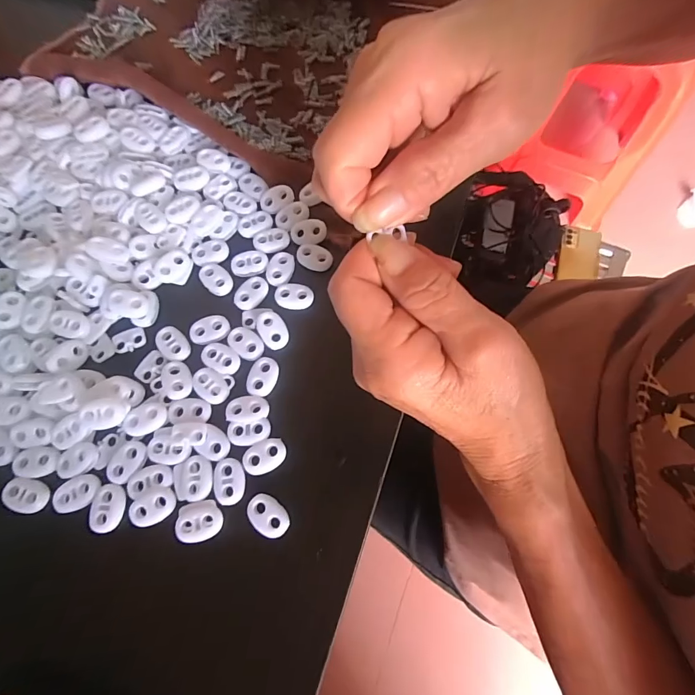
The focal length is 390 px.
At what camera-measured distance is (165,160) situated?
0.869ft

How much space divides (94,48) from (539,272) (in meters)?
0.693

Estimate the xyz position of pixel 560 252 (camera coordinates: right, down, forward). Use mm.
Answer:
(401, -179, 738)

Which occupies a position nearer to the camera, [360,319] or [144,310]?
[360,319]

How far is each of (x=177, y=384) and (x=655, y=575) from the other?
0.252 m

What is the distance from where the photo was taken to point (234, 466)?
20.4cm

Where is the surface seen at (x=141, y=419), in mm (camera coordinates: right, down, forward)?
(-109, 38, 208)

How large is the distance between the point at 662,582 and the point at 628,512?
38 mm

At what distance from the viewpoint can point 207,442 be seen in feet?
0.674

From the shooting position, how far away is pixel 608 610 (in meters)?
0.167

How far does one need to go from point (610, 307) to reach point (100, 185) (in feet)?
1.208

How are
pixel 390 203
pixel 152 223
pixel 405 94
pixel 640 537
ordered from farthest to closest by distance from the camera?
pixel 152 223, pixel 640 537, pixel 390 203, pixel 405 94

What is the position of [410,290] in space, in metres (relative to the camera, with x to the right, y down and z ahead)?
(0.025, -0.023, 0.155)

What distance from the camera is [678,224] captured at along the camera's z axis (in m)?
1.173

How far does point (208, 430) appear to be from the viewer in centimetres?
20.8

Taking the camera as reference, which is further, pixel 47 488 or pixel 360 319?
pixel 47 488

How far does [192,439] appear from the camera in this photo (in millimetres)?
203

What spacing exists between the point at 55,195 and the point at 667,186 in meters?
1.481

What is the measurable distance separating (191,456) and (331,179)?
0.153 metres

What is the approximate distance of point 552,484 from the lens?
169 mm

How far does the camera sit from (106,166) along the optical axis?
25.7 centimetres

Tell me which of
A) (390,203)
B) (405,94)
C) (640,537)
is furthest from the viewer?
(640,537)
